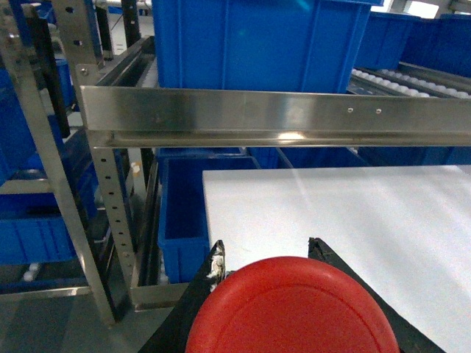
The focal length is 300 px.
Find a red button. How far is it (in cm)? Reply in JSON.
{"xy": [294, 309], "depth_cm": 6.1}
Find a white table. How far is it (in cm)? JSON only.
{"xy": [352, 213], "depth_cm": 54.0}
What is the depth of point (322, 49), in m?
0.471
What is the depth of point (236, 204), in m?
0.525
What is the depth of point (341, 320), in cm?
6.7
